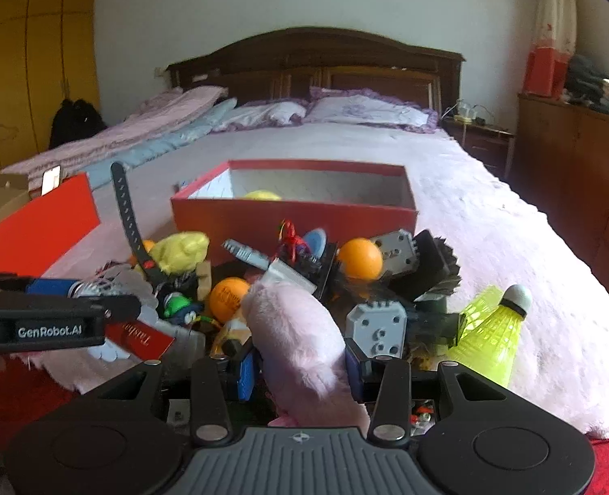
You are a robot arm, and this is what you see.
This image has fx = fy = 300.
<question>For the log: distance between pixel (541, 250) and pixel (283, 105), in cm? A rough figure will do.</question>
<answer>155cm</answer>
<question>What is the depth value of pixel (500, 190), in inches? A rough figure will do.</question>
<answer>25in</answer>
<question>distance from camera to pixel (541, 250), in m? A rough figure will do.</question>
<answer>0.38m</answer>
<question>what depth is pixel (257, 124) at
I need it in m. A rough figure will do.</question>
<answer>1.53m</answer>
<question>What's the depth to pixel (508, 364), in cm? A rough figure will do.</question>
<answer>18cm</answer>
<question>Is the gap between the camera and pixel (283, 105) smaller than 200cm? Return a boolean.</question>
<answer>true</answer>
